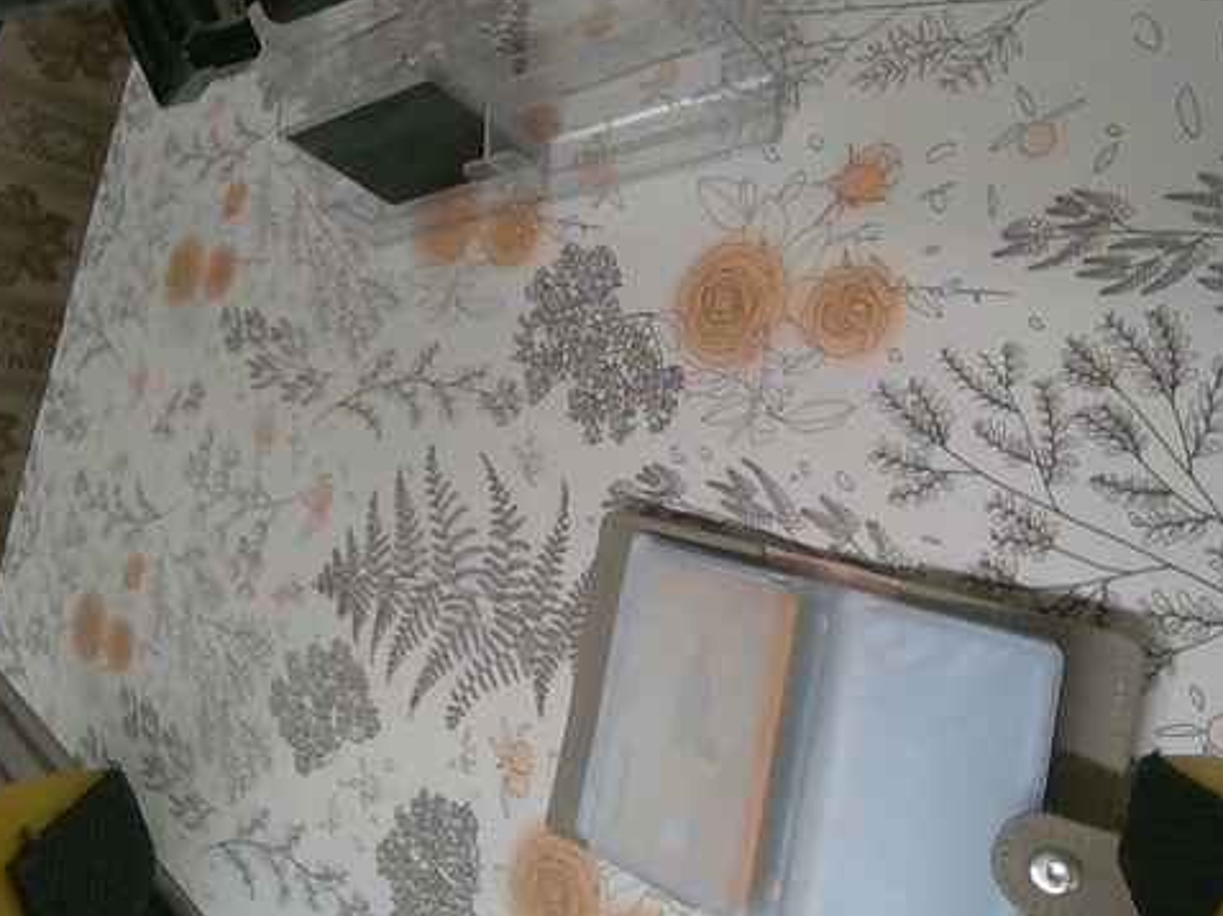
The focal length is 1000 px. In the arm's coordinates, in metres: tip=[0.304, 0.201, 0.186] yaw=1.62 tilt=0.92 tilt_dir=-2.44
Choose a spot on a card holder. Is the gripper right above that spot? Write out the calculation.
Card holder: at (850, 814)
Where the gripper would land: (1105, 728)
Gap right in the picture ≈ -0.062 m
Gap up in the picture ≈ -0.021 m
Picture right, in the arm's axes = (cos(yaw), sin(yaw)) = (cos(1.62), sin(1.62)) = (-0.049, 0.999)
Picture up, in the arm's axes = (-sin(yaw), cos(yaw)) = (-0.999, -0.049)
Move = gap right × picture right + gap up × picture up = -0.062 × (-0.049, 0.999) + (-0.021) × (-0.999, -0.049) = (0.024, -0.061) m
Goal = tip + move = (0.304, 0.201) + (0.024, -0.061) = (0.328, 0.140) m
Distance to move = √(0.024² + (-0.061)²) = 0.066 m
Lined up (within 0.02 m)? 0.066 ≥ 0.02, so no
